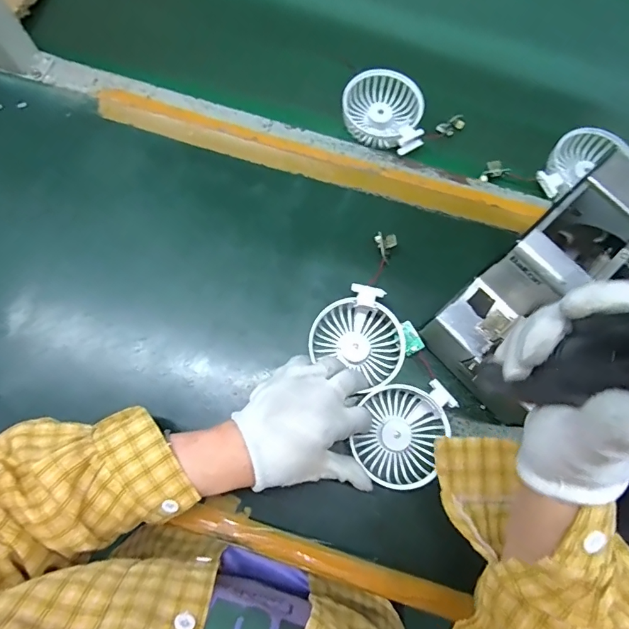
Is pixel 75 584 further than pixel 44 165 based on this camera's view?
No

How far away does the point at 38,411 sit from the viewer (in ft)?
1.33

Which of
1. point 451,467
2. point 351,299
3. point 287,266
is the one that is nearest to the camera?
point 451,467

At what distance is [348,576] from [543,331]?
302mm

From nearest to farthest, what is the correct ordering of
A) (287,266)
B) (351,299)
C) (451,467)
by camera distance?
1. (451,467)
2. (351,299)
3. (287,266)

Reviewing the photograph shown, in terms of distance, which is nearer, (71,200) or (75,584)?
(75,584)

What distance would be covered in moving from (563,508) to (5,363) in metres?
0.48

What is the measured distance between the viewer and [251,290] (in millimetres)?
448

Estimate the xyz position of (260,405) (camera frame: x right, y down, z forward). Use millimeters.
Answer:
(-46, 76, 360)

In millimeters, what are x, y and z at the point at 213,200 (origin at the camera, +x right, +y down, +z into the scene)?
(-112, -127, 475)

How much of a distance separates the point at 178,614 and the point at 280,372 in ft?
0.60

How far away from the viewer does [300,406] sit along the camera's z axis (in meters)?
0.34

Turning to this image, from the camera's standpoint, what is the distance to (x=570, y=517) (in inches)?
8.70

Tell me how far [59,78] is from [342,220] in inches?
14.66

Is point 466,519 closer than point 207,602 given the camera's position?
No

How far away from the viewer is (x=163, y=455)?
340 mm

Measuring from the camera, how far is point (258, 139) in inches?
19.43

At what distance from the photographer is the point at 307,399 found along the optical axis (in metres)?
0.34

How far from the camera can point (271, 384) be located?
37.1cm

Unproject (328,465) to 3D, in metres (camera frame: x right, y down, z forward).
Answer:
(0.011, 0.126, 0.357)

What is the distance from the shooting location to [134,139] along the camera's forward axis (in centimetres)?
49.5

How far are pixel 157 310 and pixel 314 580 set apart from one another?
1.075 feet

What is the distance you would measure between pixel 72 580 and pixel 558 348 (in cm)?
31.1
